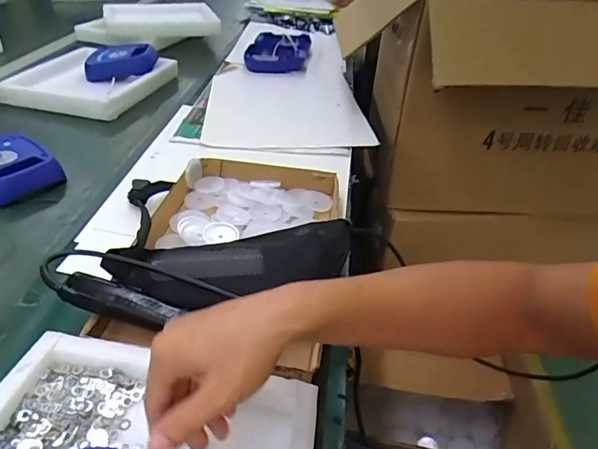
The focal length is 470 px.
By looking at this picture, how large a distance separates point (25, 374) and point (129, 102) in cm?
73.7

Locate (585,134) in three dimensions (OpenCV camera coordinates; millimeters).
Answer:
(656, -206, 1105)

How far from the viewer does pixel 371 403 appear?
1088 mm

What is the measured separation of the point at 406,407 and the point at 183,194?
0.71 m

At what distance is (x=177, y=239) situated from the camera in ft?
2.19

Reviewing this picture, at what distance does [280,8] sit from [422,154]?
0.98 meters

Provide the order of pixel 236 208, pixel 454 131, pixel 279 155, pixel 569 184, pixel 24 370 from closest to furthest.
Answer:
1. pixel 24 370
2. pixel 236 208
3. pixel 279 155
4. pixel 454 131
5. pixel 569 184

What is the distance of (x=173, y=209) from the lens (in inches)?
28.48

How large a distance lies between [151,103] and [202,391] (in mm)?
913

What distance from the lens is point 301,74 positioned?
1.28m

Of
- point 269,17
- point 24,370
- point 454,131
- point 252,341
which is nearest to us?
point 252,341

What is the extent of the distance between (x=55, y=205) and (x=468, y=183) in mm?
921

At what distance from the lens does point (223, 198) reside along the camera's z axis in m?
0.76

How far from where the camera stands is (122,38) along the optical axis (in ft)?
4.51

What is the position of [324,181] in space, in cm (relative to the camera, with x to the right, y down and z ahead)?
(4.2, -7.3, 79.6)

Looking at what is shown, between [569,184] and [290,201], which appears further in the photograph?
[569,184]

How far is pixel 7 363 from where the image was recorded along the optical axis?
50.1cm

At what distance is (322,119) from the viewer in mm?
1275

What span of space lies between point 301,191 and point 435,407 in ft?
2.07

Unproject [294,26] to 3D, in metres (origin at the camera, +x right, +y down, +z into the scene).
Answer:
(-0.018, -0.681, 1.622)

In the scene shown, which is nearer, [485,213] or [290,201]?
[290,201]

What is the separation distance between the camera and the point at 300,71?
1.29 meters

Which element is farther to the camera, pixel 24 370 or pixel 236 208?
pixel 236 208
